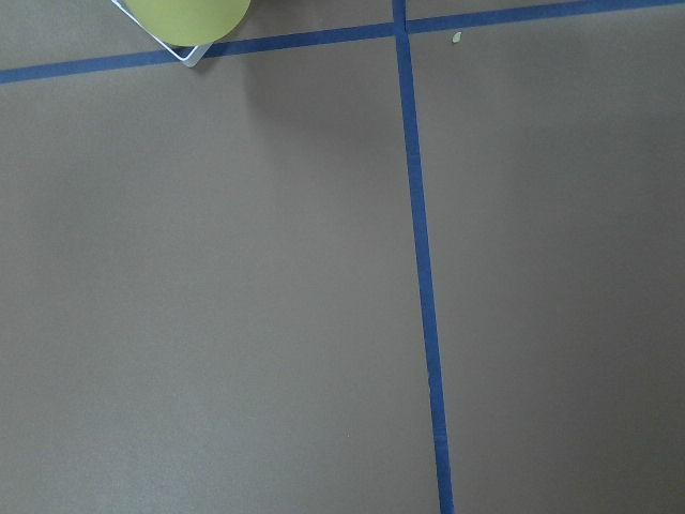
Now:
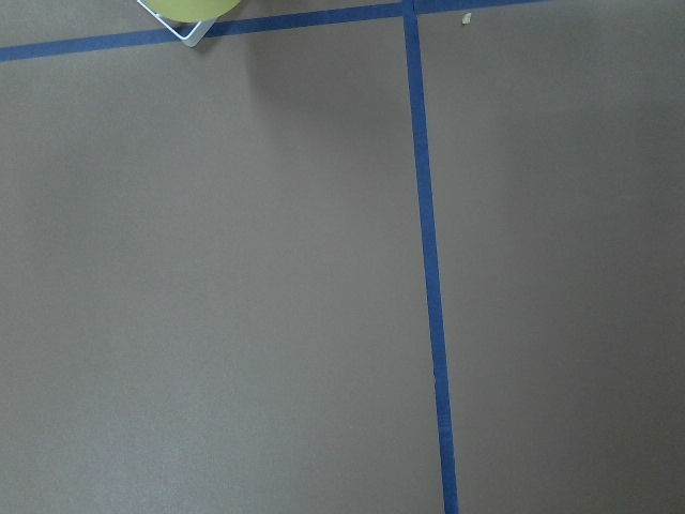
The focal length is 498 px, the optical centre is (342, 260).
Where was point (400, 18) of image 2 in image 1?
[392, 38]
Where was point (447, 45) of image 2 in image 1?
[438, 63]
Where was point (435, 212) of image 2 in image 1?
[428, 225]
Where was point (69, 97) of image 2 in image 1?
[72, 117]
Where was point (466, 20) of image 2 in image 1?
[456, 39]
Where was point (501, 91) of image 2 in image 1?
[491, 107]
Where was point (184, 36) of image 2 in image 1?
[184, 58]
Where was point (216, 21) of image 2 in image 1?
[215, 43]
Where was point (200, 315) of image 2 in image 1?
[200, 327]
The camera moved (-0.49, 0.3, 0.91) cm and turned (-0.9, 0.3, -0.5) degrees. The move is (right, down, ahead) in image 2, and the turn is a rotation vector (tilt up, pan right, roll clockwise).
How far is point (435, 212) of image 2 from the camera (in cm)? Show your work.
In image 1: (428, 225)
Lens distortion: small
Corrected for the turn = (428, 225) rotated by (0.9, -0.3, 0.5) degrees = (426, 218)
Shift in x = 426 - 435 = -9 px, too small to triangulate
Depth by eye: about 35.6 cm
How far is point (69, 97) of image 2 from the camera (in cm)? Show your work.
In image 1: (72, 117)
Lens distortion: small
Corrected for the turn = (72, 117) rotated by (0.9, -0.3, 0.5) degrees = (69, 106)
Shift in y = 106 - 97 = 9 px, too small to triangulate
Depth by eye: about 36.3 cm
